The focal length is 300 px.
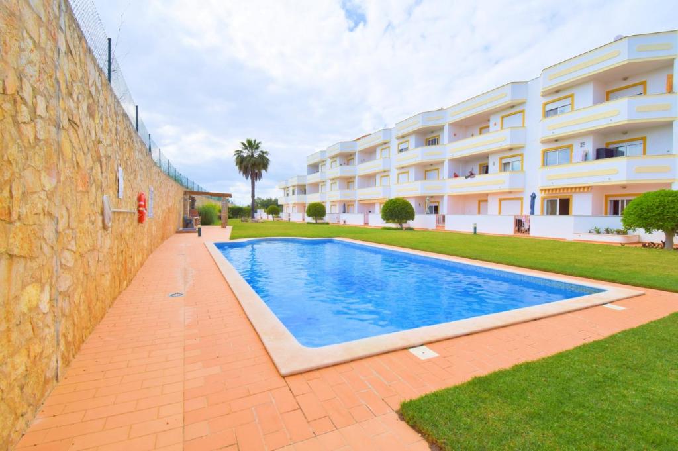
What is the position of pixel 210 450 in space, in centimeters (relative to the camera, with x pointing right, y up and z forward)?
(-85, -148, 201)

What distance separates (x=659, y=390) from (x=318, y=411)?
2986mm

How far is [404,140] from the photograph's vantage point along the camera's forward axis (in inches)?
1259

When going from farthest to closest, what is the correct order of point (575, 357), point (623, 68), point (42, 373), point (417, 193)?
point (417, 193) → point (623, 68) → point (575, 357) → point (42, 373)

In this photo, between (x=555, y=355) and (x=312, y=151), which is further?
(x=312, y=151)

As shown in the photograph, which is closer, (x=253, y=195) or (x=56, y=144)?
(x=56, y=144)

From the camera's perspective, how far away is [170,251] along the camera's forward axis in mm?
11273

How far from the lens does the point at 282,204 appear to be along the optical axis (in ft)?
196

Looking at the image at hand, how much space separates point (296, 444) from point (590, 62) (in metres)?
24.2

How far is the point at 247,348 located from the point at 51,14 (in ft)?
12.4

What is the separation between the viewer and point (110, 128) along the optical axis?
5.19 m

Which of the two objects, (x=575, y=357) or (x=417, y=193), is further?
(x=417, y=193)

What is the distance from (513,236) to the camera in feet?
62.8

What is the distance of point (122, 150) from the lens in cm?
609

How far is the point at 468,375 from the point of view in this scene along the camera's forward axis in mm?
2977

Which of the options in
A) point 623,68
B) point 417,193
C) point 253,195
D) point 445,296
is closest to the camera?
point 445,296

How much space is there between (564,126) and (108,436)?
24.4m

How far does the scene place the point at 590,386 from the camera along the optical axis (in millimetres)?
2729

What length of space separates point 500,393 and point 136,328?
4.44m

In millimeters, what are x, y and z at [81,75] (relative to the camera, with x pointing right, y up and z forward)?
(-3083, 1789, 3645)

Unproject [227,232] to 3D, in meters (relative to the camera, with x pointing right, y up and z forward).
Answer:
(-7.72, -0.46, 21.09)

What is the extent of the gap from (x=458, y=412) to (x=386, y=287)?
18.6 ft

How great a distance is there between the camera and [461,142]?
25.8 m
